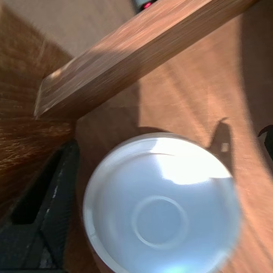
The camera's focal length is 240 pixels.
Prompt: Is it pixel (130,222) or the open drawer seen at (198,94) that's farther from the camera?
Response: The open drawer seen at (198,94) is farther.

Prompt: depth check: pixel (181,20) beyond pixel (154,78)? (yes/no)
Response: no

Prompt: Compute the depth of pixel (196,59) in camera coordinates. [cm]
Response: Estimated at 16.8 centimetres.

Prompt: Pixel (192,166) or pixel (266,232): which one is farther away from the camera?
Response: Pixel (266,232) is deeper.

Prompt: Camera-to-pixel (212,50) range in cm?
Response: About 16.8 centimetres from the camera.

